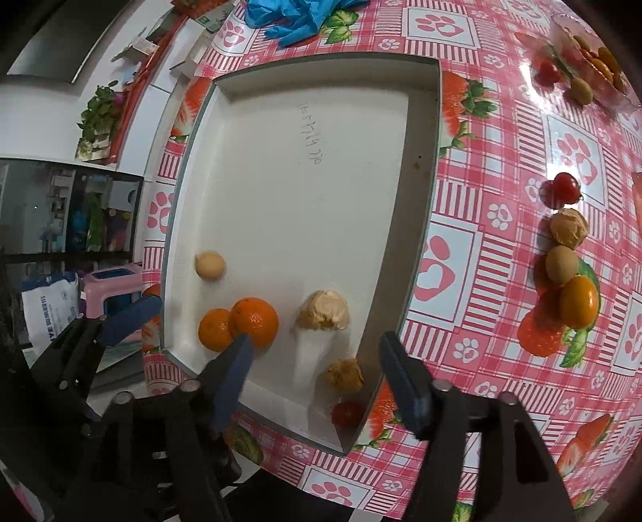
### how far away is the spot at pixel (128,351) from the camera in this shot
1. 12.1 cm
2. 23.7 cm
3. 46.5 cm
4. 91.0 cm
4

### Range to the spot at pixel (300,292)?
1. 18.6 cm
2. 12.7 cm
1

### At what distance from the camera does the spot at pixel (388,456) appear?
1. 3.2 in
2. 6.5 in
2

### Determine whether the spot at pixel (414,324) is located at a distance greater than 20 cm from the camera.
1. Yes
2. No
2

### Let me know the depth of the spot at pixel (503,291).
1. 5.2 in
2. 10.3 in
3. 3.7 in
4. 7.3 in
1

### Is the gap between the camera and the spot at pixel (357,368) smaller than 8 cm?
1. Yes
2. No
2

